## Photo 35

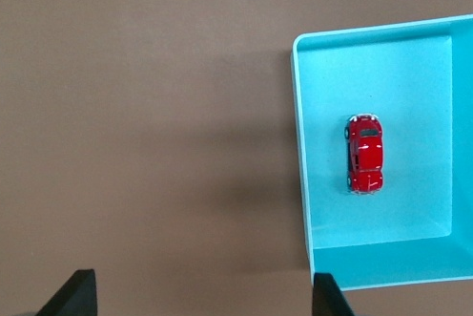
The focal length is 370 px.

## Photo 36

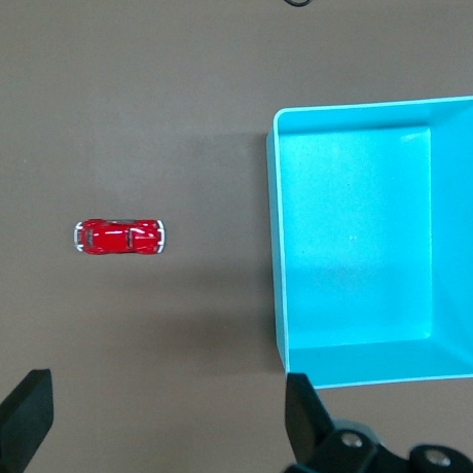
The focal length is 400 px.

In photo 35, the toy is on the right.
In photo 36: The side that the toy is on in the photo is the left.
